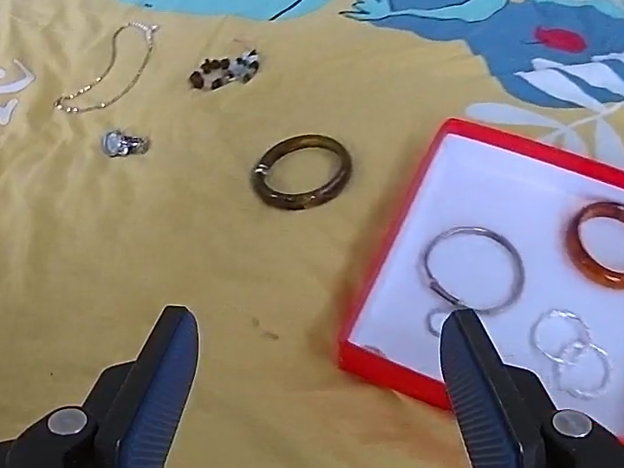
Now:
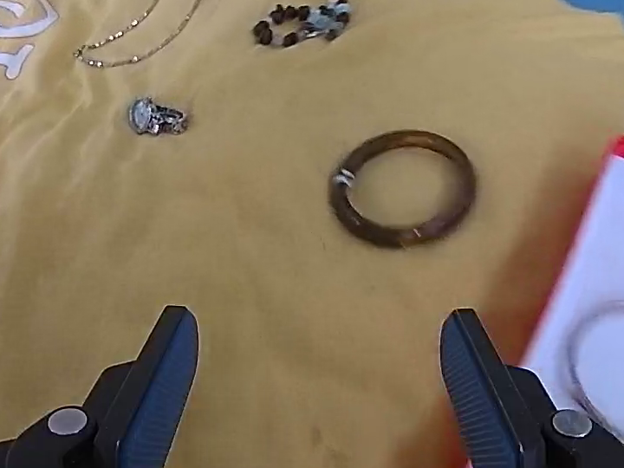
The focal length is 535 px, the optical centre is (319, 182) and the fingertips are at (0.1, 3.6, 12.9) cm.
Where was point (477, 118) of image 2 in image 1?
[352, 124]
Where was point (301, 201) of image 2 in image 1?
[233, 188]
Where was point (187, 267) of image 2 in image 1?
[157, 236]
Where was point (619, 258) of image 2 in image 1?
[455, 200]
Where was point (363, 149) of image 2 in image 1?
[273, 151]
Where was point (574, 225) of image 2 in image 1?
[416, 181]
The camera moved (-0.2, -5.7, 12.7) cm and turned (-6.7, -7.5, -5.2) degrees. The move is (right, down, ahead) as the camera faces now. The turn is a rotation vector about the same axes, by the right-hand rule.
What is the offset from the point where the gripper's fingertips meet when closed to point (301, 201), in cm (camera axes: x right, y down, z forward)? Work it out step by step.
In image 1: (233, 188)
Lens distortion: small
Without the rotation = (233, 188) rotated by (6.7, 7.5, 5.2) degrees = (306, 121)
Disparity in y = 121 - 201 = -80 px
Pixels from centre = 121 - 182 = -61 px
Depth = (focal length · move down - pixels from centre · move ahead) / disparity = (535 · (-5.7) - (-61) · 12.7) / (-80) = (-3049.5 - (-774.7)) / (-80) = -2274.8 / (-80) = 28.4 cm
Right of the camera = (x - centre x) · depth / focal length = (301 - 319) · 28.4 / 535 = -1.0 cm
Down from the camera = (y - centre y) · depth / focal length = (201 - 182) · 28.4 / 535 = 1.0 cm
Offset = (right, down, depth) - fingertips = (-1.0, 1.0, 28.4) - (0.1, 3.6, 12.9) = (-1.1, -2.6, 15.5) cm
Is that point where the fingertips would close? no
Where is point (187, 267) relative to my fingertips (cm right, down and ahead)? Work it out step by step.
In image 1: (157, 236)
Lens distortion: small
Without the rotation = (157, 236) rotated by (6.7, 7.5, 5.2) degrees = (230, 161)
Disparity in y = 161 - 267 = -106 px
Pixels from centre = 161 - 182 = -21 px
Depth = (focal length · move down - pixels from centre · move ahead) / disparity = (535 · (-5.7) - (-21) · 12.7) / (-106) = (-3049.5 - (-266.7)) / (-106) = -2782.8 / (-106) = 26.3 cm
Right of the camera ≈ -6.7 cm
Down from the camera ≈ 4.3 cm
Offset = (right, down, depth) - fingertips = (-6.7, 4.3, 26.3) - (0.1, 3.6, 12.9) = (-6.8, 0.7, 13.4) cm
Is that point where the fingertips would close? no
